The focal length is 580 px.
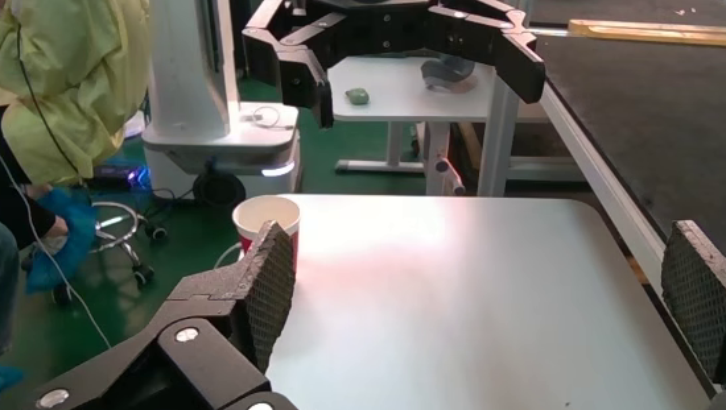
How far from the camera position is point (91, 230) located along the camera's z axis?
5.750 ft

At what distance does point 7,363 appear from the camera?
5.356 ft

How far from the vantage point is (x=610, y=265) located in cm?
78.3

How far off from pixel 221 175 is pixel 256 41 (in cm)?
187.4

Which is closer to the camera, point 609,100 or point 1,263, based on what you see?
point 609,100

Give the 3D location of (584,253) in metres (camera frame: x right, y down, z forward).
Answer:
(0.321, 0.071, 0.802)

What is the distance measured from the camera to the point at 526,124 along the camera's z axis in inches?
48.53

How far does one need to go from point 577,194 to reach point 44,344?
4.775ft

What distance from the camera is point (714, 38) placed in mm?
998

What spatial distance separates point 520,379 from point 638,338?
0.171 meters

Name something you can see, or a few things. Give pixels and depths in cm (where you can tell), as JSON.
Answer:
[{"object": "paper cup", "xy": [268, 218]}, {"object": "white side table", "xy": [469, 318], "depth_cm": 70.5}]

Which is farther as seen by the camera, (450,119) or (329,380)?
(450,119)

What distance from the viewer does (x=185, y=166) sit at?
211.3 cm

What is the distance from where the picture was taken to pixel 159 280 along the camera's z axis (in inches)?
74.01

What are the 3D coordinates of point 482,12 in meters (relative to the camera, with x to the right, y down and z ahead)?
(0.069, -0.110, 0.323)

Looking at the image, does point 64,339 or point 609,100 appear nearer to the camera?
point 609,100

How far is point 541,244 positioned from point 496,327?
0.191 m

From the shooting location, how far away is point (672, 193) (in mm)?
554
